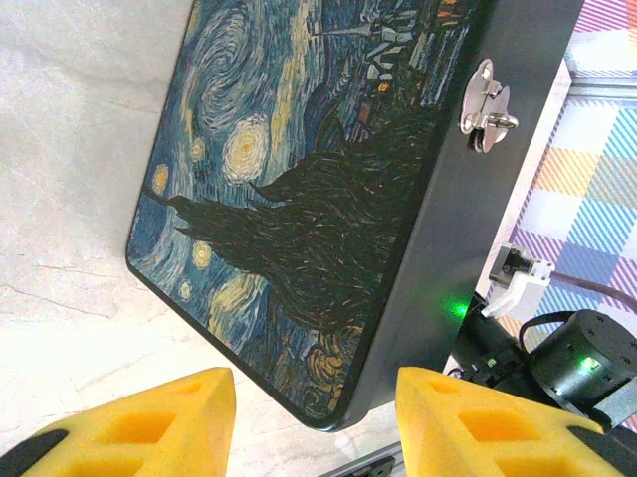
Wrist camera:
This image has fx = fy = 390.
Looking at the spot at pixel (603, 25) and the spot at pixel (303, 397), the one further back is the spot at pixel (603, 25).
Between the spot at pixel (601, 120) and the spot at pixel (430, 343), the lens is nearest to the spot at pixel (430, 343).
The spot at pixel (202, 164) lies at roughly 19.4 centimetres from the camera.
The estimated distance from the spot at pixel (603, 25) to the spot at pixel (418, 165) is 68.3 centimetres.
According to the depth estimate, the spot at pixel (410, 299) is 13.1 centimetres from the camera.
